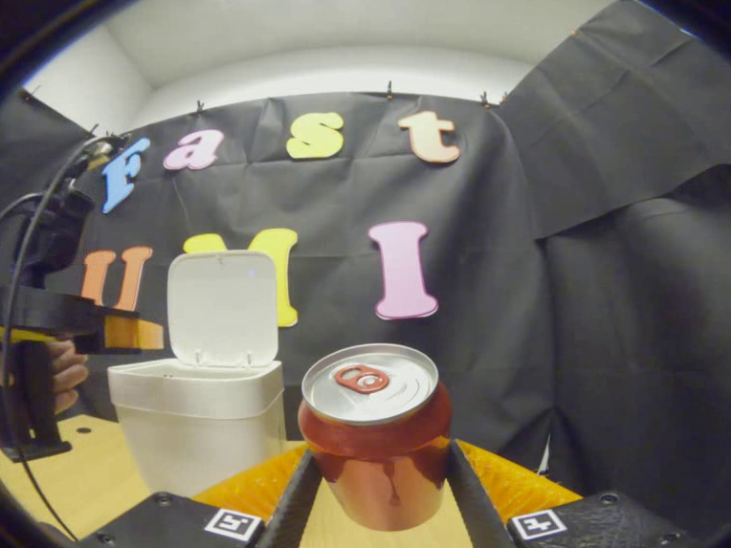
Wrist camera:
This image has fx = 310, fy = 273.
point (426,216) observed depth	84.2 cm
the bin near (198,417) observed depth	23.2 cm
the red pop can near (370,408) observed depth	9.4 cm
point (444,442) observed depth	10.1 cm
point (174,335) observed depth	40.9 cm
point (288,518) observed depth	6.9 cm
